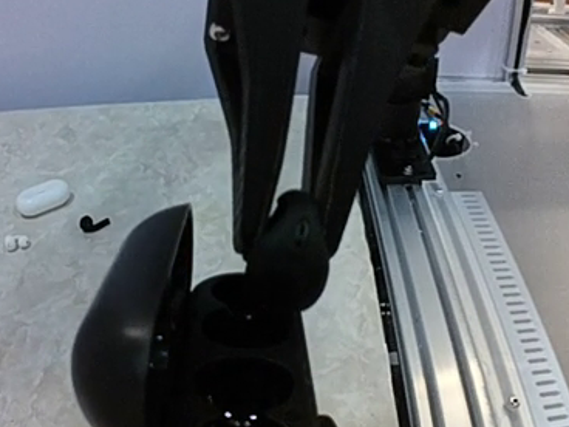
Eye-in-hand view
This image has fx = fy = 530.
how far away is the spot at pixel x=563, y=234 from the spot at pixel x=266, y=214
Report lengths in m. 0.512 meters
how far away is the spot at pixel x=87, y=217 from the spot at pixel x=152, y=105
Report lengths in m. 0.299 meters
how far away is the spot at pixel x=268, y=344 from the spot at pixel x=357, y=138
Report lengths in m. 0.044 meters
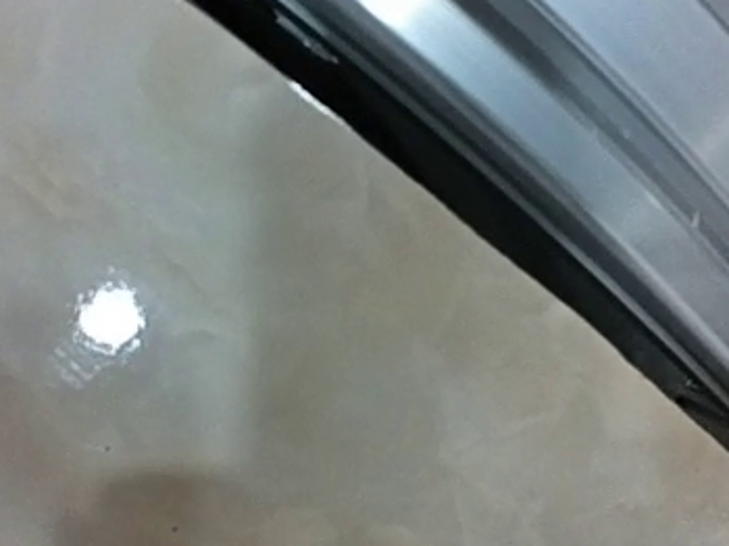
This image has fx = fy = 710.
how far away is the spot at pixel x=450, y=405 from the spot at pixel x=253, y=288
Report lengths in m. 0.032 meters
how far away is the spot at pixel x=521, y=422 from the spot at pixel x=611, y=176
Report lengths in m. 0.038 meters
how far away is the spot at pixel x=223, y=357 from the spot at pixel x=321, y=411
Report lengths in m. 0.015 meters
